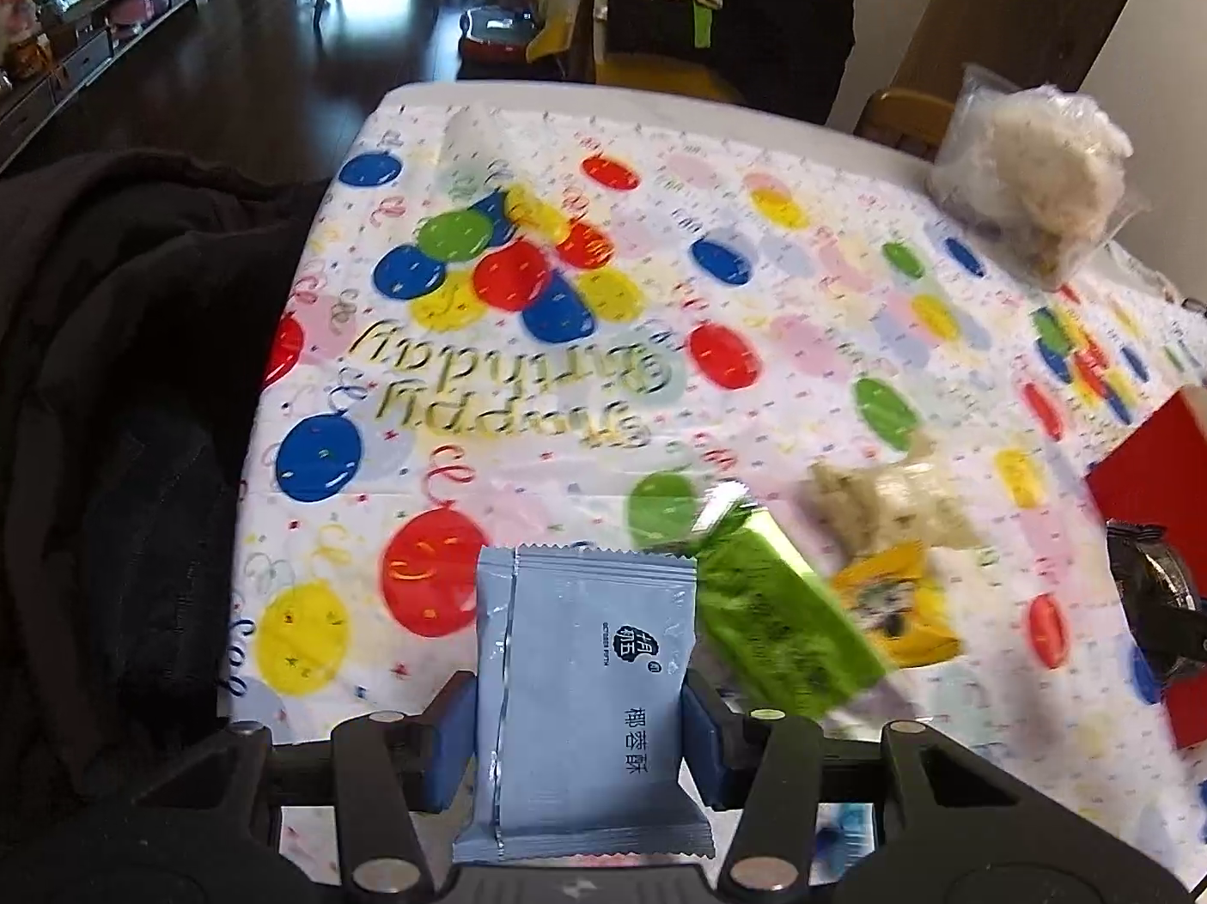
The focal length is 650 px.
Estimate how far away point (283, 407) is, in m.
0.268
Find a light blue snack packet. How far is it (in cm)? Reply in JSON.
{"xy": [585, 636], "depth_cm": 14.4}
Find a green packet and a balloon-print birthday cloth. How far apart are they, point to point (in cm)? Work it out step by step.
Green packet: at (771, 617), depth ≈ 22.0 cm
Balloon-print birthday cloth: at (542, 326), depth ≈ 31.5 cm
Offset across the image ≈ 16.0 cm
Depth offset = 31.5 - 22.0 = 9.5 cm
Straight-line distance = √(offset across the image² + depth offset²) = √(16.0² + 9.5²) = 18.6 cm
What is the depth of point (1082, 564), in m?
0.310
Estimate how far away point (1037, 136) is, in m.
0.364
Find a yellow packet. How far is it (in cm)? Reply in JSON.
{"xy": [891, 594], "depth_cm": 24.0}
